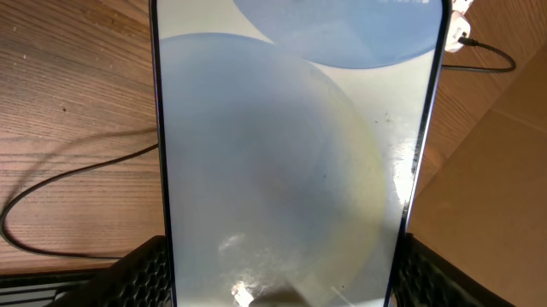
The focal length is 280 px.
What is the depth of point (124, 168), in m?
0.341
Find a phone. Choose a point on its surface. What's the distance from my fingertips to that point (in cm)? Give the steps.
Where the fingertips would meet: pixel (271, 252), depth ~ 9.5 cm
Phone: pixel (297, 78), depth ~ 7.8 cm
Forward = object depth - fingertip depth = 7.8 - 9.5 = -1.7 cm
Right of the fingertips ~ 0.7 cm
Down from the fingertips ~ -5.5 cm
Straight-line distance = sqrt(forward**2 + right**2 + down**2) = sqrt((-1.7)**2 + 0.7**2 + (-5.5)**2) = 5.8 cm
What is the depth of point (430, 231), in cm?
79.6
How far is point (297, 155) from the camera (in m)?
0.086
